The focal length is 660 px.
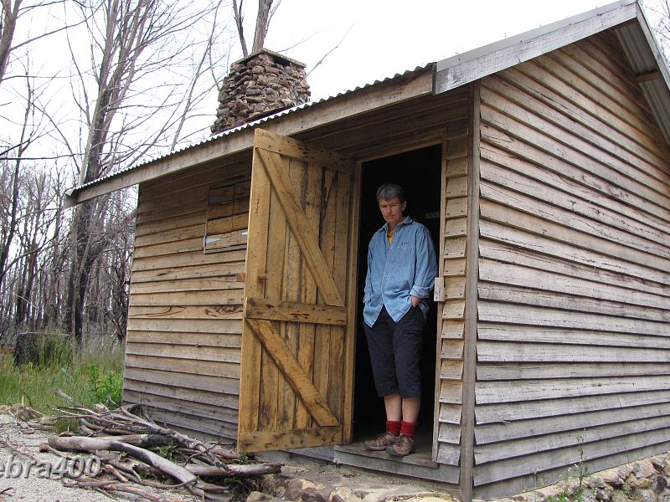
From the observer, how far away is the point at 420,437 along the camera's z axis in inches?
218

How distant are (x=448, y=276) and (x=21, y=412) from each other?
18.6ft

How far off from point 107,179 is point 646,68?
20.6 ft

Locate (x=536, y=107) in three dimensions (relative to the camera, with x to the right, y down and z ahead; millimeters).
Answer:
(1660, -1184, 5387)

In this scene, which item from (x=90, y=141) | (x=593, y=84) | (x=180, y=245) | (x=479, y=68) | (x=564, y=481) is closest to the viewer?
(x=479, y=68)

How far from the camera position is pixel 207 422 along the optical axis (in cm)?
700

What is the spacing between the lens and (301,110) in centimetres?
510

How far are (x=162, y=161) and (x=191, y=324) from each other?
6.02 feet

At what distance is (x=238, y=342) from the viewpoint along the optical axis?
669cm

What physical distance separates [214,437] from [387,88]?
4209mm

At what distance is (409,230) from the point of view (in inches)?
198

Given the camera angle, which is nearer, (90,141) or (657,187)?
(657,187)

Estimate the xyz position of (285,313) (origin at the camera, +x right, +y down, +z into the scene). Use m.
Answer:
(-0.37, 0.46, 4.87)

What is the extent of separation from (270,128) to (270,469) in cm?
276

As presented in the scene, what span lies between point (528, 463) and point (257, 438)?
6.78ft

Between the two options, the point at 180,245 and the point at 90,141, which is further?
the point at 90,141

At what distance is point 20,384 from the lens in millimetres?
9530

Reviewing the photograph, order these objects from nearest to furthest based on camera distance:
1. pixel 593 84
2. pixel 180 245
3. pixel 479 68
pixel 479 68
pixel 593 84
pixel 180 245

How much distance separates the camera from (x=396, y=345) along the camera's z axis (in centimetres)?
486

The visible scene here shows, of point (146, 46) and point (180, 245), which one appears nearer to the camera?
point (180, 245)

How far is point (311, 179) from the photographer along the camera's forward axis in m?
5.22

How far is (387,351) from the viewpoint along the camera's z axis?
499 centimetres

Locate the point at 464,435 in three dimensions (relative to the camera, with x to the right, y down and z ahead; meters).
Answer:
(0.85, 1.22, 4.33)
